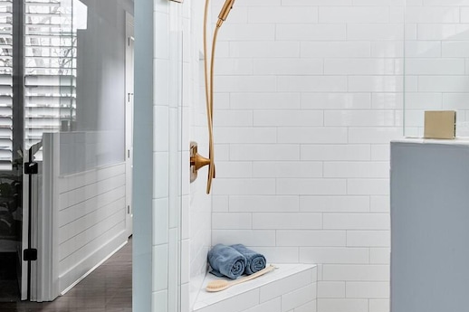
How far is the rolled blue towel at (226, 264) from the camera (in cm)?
241.0
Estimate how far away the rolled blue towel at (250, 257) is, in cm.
250.4
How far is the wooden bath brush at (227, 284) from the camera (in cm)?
225.4
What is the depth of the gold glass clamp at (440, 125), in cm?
86.9
